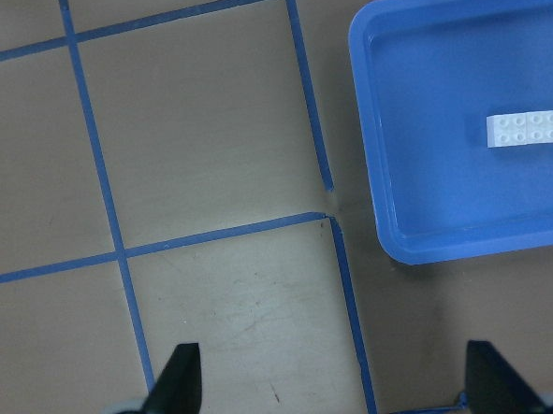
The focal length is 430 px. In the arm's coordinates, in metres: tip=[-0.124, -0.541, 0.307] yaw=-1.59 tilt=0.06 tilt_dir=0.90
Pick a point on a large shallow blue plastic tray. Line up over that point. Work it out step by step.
Large shallow blue plastic tray: pixel (447, 58)
Going straight down, the gripper lands at: (327, 224)
Offset right in the picture ≈ 0.126 m
Offset up in the picture ≈ 0.174 m
Picture right, in the arm's axes = (cos(yaw), sin(yaw)) = (cos(-1.59), sin(-1.59)) = (-0.019, -1.000)
Picture up, in the arm's axes = (-sin(yaw), cos(yaw)) = (1.000, -0.019)
Move = offset right · picture right + offset up · picture up = 0.126 · (-0.019, -1.000) + 0.174 · (1.000, -0.019) = (0.172, -0.129) m
Goal = tip + move = (-0.124, -0.541) + (0.172, -0.129) = (0.048, -0.670) m
Length of the move = √(0.172² + (-0.129)²) = 0.215 m
Lined up before moving (within 0.02 m)? 0.215 ≥ 0.02, so no
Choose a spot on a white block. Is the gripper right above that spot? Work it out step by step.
White block: pixel (510, 129)
Going straight down, the gripper lands at: (327, 224)
Offset right in the picture ≈ 0.184 m
Offset up in the picture ≈ 0.100 m
Picture right, in the arm's axes = (cos(yaw), sin(yaw)) = (cos(-1.59), sin(-1.59)) = (-0.019, -1.000)
Picture up, in the arm's axes = (-sin(yaw), cos(yaw)) = (1.000, -0.019)
Move = offset right · picture right + offset up · picture up = 0.184 · (-0.019, -1.000) + 0.100 · (1.000, -0.019) = (0.097, -0.186) m
Goal = tip + move = (-0.124, -0.541) + (0.097, -0.186) = (-0.027, -0.727) m
Length of the move = √(0.097² + (-0.186)²) = 0.210 m
Lined up (within 0.02 m)? 0.210 ≥ 0.02, so no
